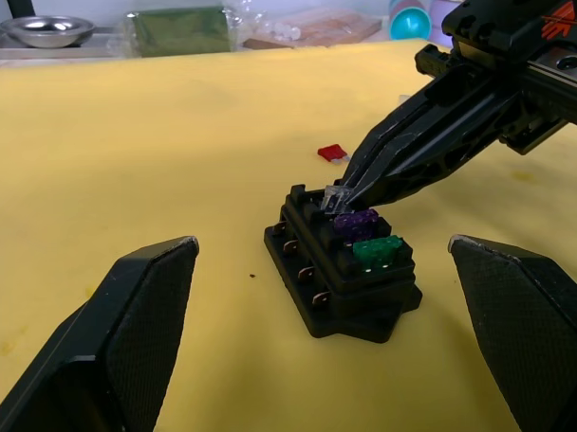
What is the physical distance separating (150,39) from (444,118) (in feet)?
1.293

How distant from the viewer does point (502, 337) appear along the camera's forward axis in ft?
0.261

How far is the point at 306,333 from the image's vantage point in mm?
151

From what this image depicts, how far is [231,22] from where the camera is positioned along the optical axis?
442 mm

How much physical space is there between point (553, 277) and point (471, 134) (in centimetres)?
8.7

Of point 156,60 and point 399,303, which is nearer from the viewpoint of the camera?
point 399,303

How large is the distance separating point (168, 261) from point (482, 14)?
14.3 centimetres

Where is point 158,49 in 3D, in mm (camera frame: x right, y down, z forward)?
(-152, -194, 433)

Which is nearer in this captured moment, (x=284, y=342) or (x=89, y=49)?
(x=284, y=342)

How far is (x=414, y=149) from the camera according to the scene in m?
0.150

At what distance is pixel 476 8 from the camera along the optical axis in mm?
143

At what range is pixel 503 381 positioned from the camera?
7.9 centimetres

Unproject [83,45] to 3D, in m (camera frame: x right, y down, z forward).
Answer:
(-0.287, -0.239, 0.514)

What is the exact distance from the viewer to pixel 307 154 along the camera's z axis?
26.9 centimetres

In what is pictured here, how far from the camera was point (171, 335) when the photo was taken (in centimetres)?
8.1

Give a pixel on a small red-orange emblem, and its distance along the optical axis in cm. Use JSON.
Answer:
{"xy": [559, 13], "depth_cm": 12.6}

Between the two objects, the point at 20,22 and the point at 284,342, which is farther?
the point at 20,22

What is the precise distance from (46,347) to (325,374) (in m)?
0.101
